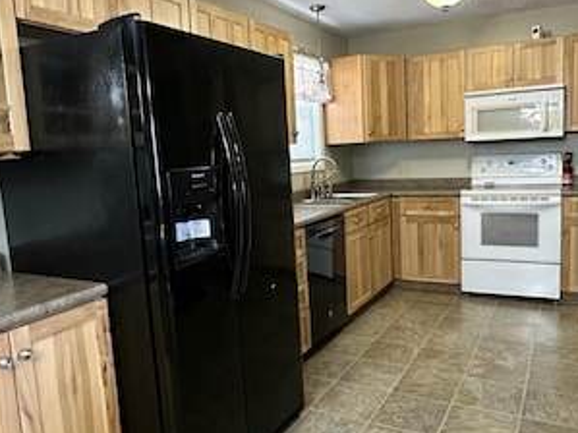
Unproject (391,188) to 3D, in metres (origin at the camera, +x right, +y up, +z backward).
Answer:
(1.06, 0.29, -5.01)

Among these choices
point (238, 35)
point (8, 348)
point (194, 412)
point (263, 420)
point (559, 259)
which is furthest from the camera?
point (559, 259)

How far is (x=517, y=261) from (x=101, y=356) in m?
3.40

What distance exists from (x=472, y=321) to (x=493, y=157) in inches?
66.7

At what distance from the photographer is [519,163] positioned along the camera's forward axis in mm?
4419

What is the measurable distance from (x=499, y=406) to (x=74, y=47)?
2.49 meters

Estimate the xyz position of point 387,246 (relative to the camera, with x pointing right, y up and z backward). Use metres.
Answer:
(0.90, -0.27, -4.40)

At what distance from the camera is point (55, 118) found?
5.80 feet

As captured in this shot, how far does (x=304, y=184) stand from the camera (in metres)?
4.40

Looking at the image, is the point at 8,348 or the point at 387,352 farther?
the point at 387,352

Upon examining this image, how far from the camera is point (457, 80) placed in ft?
14.4

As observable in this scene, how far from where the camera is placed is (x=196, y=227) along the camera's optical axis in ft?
6.03

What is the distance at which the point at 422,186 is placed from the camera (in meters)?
4.91

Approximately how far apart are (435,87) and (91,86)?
357 centimetres

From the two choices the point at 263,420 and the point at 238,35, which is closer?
the point at 263,420

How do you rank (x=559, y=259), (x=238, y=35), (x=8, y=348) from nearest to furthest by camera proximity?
(x=8, y=348) < (x=238, y=35) < (x=559, y=259)

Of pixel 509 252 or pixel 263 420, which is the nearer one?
pixel 263 420

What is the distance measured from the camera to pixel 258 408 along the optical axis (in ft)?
7.10

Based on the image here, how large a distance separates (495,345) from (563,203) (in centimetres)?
137

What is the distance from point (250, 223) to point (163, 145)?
0.52 m

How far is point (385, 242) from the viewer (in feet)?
14.3

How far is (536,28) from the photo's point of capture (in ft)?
13.7

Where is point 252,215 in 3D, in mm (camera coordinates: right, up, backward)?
(-147, 4, -2069)
